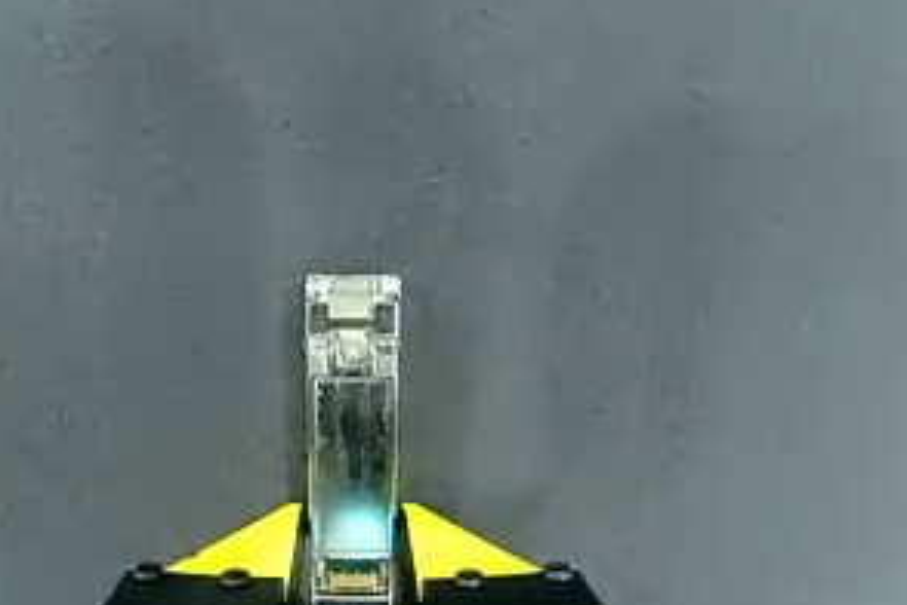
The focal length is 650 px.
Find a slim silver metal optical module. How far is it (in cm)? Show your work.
Pixel: (356, 412)
Endpoints: (306, 438), (396, 438)
Size in pixels = 396 − 306 = 90 px
Actual size ≈ 1.5 cm
Depth = focal length × actual size / size in pixels = 650 × 1.5 / 90 = 10.8 cm
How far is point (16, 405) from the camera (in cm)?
10.8
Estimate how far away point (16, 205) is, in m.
0.110
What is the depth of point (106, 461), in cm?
10.7
